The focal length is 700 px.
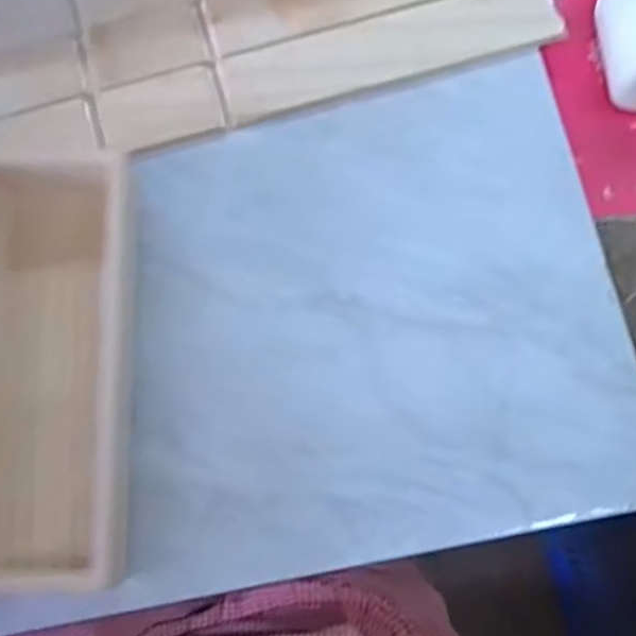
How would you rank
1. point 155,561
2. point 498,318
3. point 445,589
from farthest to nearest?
point 445,589 → point 498,318 → point 155,561

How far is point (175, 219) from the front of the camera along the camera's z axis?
522mm

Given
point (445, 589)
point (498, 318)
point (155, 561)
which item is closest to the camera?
point (155, 561)

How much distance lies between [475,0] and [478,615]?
0.871m

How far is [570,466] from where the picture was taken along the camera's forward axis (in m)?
0.479

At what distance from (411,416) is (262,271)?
152 mm

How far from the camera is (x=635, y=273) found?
1.754 feet

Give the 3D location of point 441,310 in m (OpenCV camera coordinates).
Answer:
(0.090, -0.005, 0.512)

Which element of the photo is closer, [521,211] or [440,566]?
[521,211]

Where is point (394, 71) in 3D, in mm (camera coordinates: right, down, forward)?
(61, -198, 579)

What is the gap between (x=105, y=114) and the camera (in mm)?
553

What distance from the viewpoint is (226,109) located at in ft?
1.829

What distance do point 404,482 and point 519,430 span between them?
88mm

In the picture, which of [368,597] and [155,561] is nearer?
[155,561]

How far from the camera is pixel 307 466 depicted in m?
0.487

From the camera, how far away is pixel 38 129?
1.718 ft

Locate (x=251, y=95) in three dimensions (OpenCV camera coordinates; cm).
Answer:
(-5.3, -17.6, 56.3)

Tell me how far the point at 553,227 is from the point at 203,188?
263 millimetres

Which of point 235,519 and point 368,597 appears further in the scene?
point 368,597

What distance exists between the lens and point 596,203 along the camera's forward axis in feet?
1.803

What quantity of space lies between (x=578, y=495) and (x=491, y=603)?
0.679 metres

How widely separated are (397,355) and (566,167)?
7.54 inches

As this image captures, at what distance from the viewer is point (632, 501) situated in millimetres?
471
